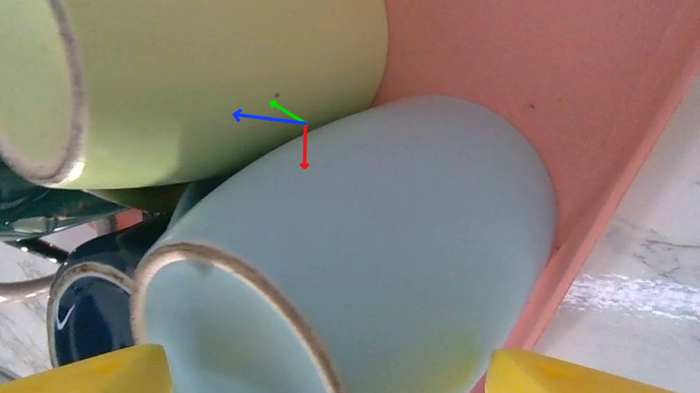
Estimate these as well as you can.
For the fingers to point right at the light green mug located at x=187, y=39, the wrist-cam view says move up.
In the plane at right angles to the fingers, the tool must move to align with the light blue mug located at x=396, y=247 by 12 mm to the right and 28 mm up.
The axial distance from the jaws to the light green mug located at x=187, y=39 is 34 mm.
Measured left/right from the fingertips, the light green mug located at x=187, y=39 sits 31 mm to the left.
